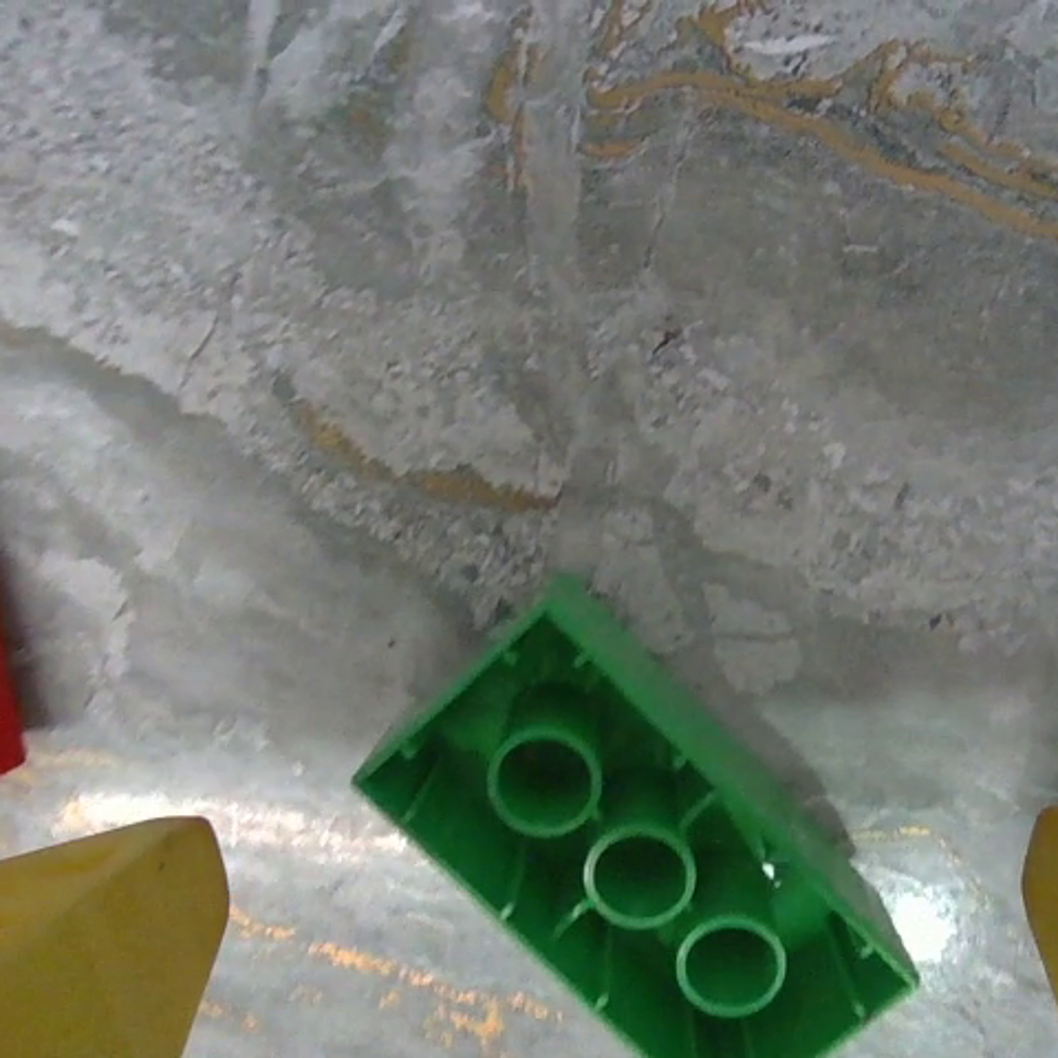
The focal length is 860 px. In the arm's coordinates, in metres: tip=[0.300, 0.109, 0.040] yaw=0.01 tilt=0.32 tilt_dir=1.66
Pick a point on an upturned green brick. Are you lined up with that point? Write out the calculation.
Upturned green brick: at (638, 849)
Going straight down, the gripper lands at: (628, 827)
Offset right in the picture ≈ 0.001 m
Offset up in the picture ≈ -0.006 m
Picture right, in the arm's axes = (cos(yaw), sin(yaw)) = (cos(0.01), sin(0.01)) = (1.000, 0.010)
Picture up, in the arm's axes = (-sin(yaw), cos(yaw)) = (-0.010, 1.000)
Move = offset right × picture right + offset up × picture up = 0.001 × (1.000, 0.010) + (-0.006) × (-0.010, 1.000) = (0.001, -0.006) m
Goal = tip + move = (0.300, 0.109) + (0.001, -0.006) = (0.301, 0.103) m
Distance to move = √(0.001² + (-0.006)²) = 0.006 m
Lined up (within 0.02 m)? 0.006 < 0.02, so yes
